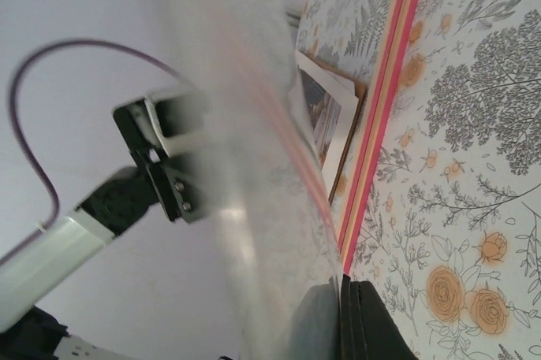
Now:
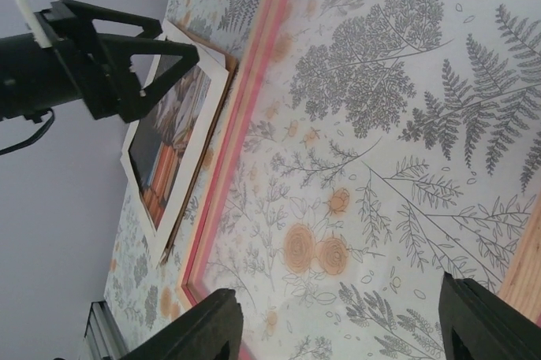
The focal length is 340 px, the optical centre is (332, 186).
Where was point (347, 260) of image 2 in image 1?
[507, 320]
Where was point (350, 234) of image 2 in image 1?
[511, 289]
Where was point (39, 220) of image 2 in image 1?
[207, 233]
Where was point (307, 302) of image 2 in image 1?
[458, 358]
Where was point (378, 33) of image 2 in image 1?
[537, 46]
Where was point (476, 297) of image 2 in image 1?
on the gripper
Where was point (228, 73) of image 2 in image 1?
[358, 100]
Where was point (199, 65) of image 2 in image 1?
[328, 93]
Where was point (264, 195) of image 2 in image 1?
[402, 229]
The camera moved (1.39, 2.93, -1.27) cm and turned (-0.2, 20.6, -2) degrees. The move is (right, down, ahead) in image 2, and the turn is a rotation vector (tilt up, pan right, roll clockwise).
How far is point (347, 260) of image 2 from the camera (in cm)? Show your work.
In image 1: (507, 320)
Lens distortion: small
With the camera's turn undone = (507, 320) rotated by (0.2, -20.6, 2) degrees = (367, 308)
Parallax in y = 308 - 260 = 48 px
Pixels from centre = 308 - 186 = 122 px
Depth = (focal length * move down - pixels from centre * move ahead) / parallax = (340 * 2.93 - 122 * (-1.27)) / 48 = (996.2 - (-154.94)) / 48 = 1151.14 / 48 = 24.0 cm
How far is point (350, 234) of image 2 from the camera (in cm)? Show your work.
In image 1: (511, 289)
Lens distortion: small
With the camera's turn undone = (511, 289) rotated by (0.2, -20.6, 2) degrees = (372, 280)
Parallax in y = 280 - 234 = 46 px
Pixels from centre = 280 - 186 = 94 px
Depth = (focal length * move down - pixels from centre * move ahead) / parallax = (340 * 2.93 - 94 * (-1.27)) / 46 = (996.2 - (-119.38)) / 46 = 1115.58 / 46 = 24.3 cm
